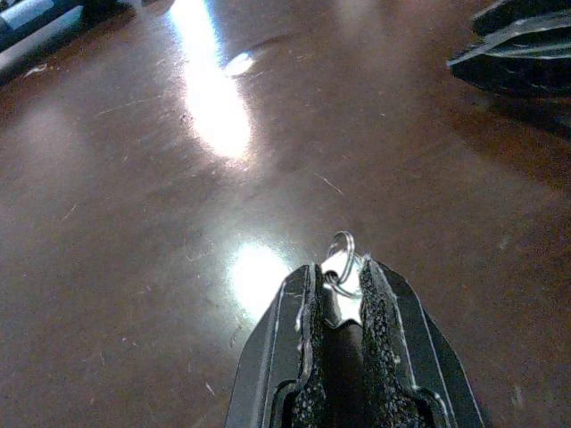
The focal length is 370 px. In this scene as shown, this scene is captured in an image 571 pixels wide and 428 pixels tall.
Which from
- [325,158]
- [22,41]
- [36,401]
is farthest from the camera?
[22,41]

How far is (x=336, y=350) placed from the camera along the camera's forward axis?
0.10m

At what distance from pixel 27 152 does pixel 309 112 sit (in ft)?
0.60

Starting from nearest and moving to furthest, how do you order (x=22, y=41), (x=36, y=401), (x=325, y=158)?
(x=36, y=401) → (x=325, y=158) → (x=22, y=41)

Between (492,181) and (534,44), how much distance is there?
0.173 feet

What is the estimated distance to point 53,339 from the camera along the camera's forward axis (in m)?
0.13

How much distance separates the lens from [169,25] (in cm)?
30.1

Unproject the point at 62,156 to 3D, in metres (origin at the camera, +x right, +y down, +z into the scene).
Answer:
(-0.133, -0.034, 0.213)

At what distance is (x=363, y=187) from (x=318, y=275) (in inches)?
1.97

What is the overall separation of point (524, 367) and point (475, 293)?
0.02 metres

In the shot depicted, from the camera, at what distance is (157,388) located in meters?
0.11

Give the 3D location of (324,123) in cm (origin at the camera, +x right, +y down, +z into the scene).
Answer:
(1.6, -4.2, 16.8)

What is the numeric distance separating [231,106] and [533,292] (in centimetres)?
15.9

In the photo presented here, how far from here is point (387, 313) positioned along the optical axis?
0.263 ft

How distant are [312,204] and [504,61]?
9.1 cm

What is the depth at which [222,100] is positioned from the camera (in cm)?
20.3

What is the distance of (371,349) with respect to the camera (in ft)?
0.27

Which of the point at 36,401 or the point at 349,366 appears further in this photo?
the point at 36,401

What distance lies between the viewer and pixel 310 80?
0.629 ft

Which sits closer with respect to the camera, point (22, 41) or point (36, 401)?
point (36, 401)

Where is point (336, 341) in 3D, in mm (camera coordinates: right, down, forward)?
(13, 36, 101)

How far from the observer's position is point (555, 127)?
13.6cm

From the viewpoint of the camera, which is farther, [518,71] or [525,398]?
[518,71]
